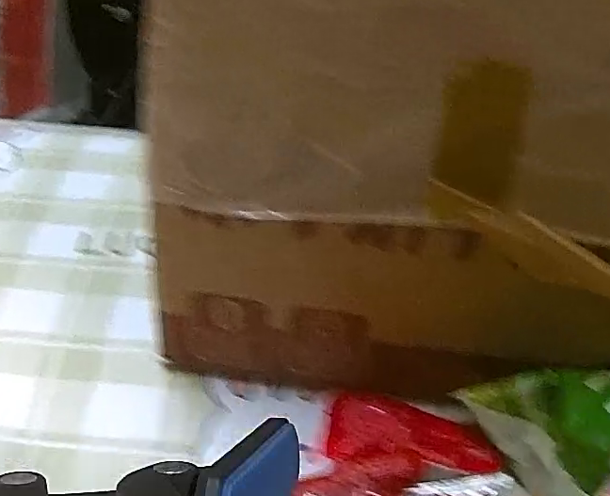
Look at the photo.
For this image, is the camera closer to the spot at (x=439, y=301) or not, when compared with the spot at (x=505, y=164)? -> No
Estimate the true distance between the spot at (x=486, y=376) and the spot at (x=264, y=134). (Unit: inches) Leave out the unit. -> 5.9
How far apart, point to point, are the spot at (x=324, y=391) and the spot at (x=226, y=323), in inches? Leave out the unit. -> 2.3
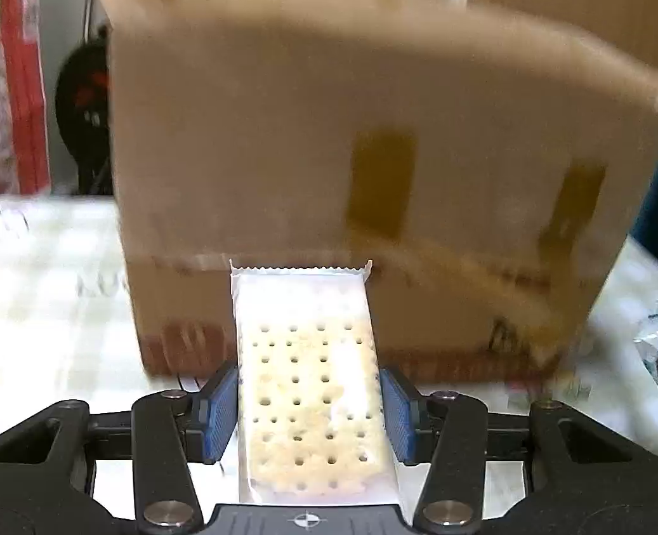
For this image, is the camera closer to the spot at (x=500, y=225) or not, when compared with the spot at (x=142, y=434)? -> No
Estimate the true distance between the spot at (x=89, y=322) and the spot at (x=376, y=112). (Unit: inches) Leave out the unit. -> 9.8
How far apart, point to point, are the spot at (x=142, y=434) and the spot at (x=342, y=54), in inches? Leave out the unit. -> 6.1
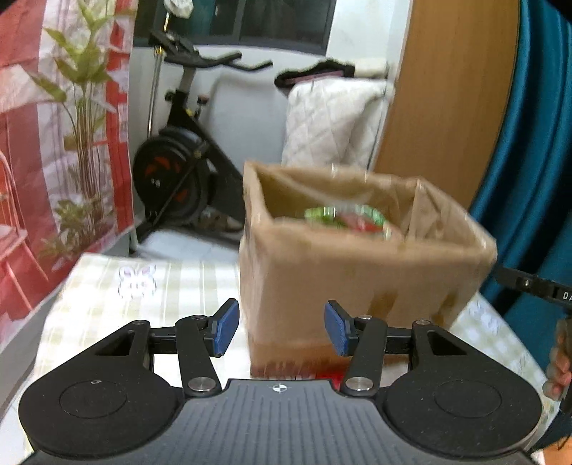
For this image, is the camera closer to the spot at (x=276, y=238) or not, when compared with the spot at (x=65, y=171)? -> Yes
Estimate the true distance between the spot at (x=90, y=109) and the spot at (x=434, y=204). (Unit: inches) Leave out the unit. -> 38.0
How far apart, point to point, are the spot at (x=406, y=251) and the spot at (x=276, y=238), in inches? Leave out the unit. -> 4.4
